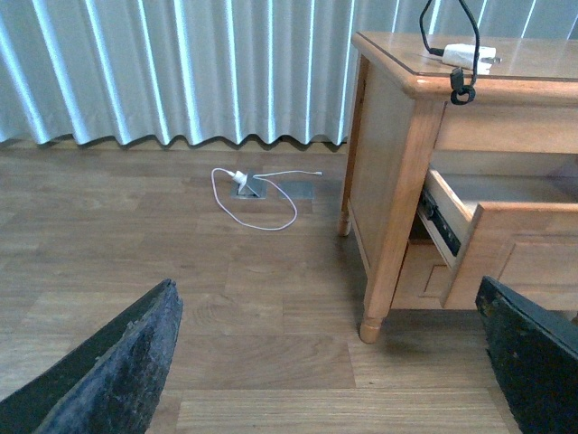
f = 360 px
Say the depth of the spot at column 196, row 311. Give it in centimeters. 77.2 centimeters.
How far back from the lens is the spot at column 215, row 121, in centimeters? 142.5 centimeters.
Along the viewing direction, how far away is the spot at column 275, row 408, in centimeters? 59.8 centimeters.
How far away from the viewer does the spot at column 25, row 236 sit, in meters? 0.955 meters.
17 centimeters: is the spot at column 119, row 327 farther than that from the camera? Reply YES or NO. NO.
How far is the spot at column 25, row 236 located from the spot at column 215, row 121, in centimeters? 76.2 centimeters.
